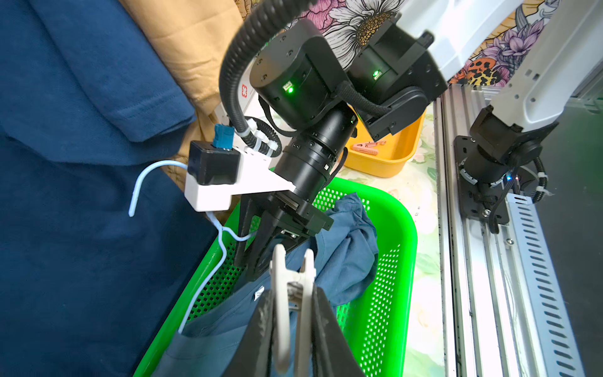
Query: Checking: how far is the surface at (227, 132) from my camera right now?
Result: 6.4 inches
Query: Give me the depth of the surface at (130, 25).
Result: 5.8 inches
Query: need distance the surface at (312, 319) to the surface at (158, 193)
Result: 9.7 inches
Query: How much distance separates the camera from the surface at (158, 193)?
Result: 10.0 inches
Query: depth from camera for the surface at (65, 182)
Result: 8.2 inches
